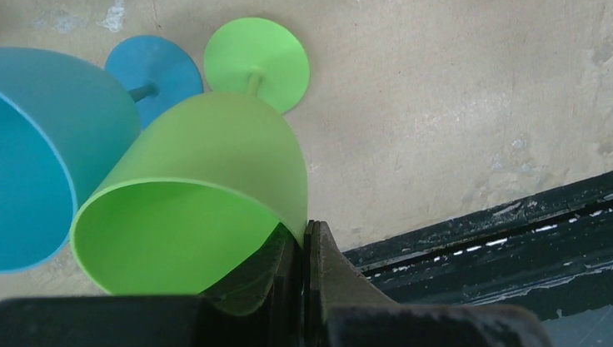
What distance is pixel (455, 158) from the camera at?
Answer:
0.295 m
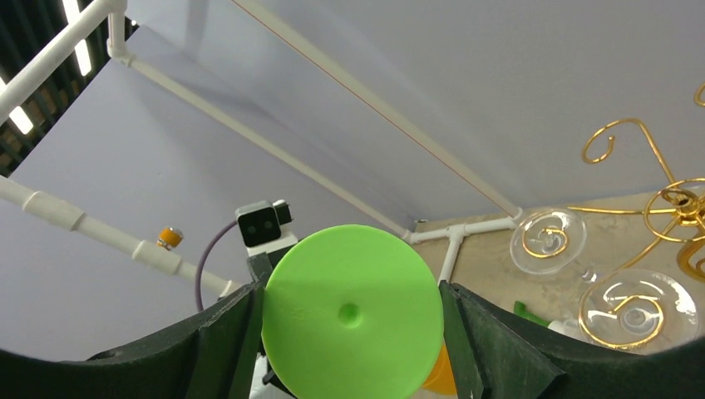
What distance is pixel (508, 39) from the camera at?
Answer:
0.512 m
